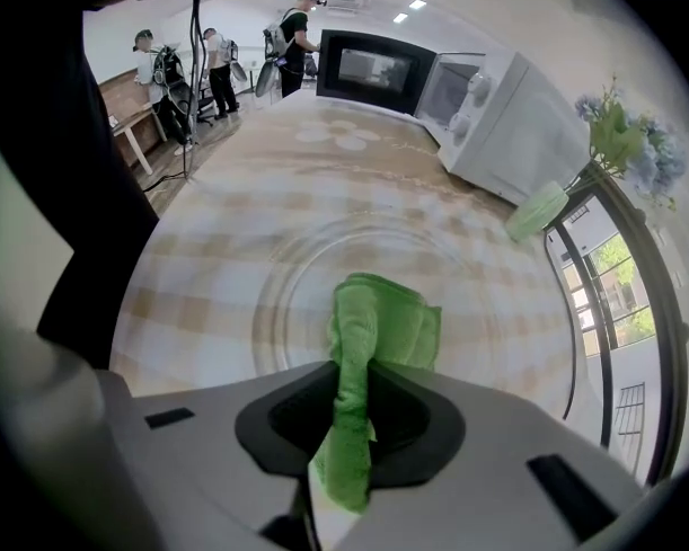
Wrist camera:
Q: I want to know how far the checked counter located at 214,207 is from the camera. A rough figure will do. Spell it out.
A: seven inches
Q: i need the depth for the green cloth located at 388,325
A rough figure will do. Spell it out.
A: four inches
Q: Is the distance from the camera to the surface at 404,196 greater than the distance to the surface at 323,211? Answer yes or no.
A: yes
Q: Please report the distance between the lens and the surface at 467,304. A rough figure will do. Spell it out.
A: six inches
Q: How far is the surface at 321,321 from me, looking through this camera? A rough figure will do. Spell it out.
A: five inches
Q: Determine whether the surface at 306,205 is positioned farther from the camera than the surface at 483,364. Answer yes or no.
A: yes
